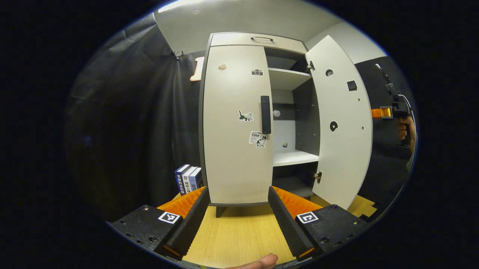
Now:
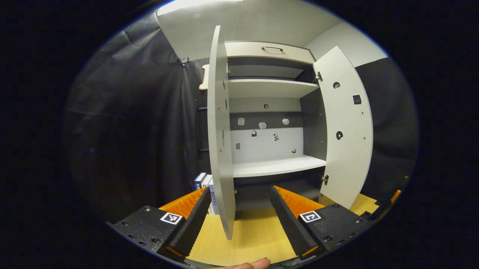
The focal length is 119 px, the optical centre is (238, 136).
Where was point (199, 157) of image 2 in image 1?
[186, 149]
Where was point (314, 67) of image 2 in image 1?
[307, 57]
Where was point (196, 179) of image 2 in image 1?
[177, 170]
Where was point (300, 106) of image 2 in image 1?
[292, 98]
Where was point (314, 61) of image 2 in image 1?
[306, 51]
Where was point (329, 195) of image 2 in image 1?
[322, 195]
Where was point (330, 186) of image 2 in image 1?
[324, 184]
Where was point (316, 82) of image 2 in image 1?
[308, 72]
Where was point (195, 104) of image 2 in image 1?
[185, 95]
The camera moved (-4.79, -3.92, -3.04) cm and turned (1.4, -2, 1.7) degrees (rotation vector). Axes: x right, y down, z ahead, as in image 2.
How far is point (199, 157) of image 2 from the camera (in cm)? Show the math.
Same point in image 1: (186, 149)
Lens distortion: small
With the camera's turn undone = (186, 149) rotated by (-1.4, 2, -1.7) degrees = (191, 153)
Parallax in x = 191 - 199 = -8 px, too small to triangulate
Depth: about 84.2 cm
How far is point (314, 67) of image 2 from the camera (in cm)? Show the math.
Same point in image 1: (307, 57)
Lens distortion: too large to triangulate
Depth: about 40.4 cm
